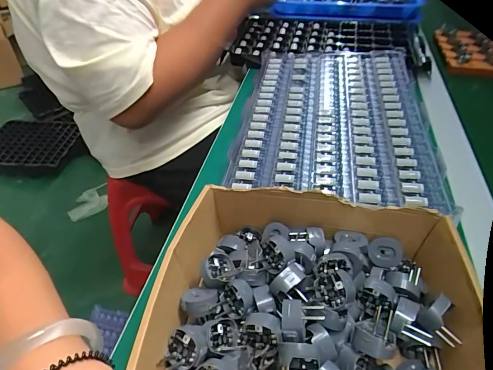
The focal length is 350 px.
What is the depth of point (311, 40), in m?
0.67
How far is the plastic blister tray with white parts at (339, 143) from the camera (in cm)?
47.1
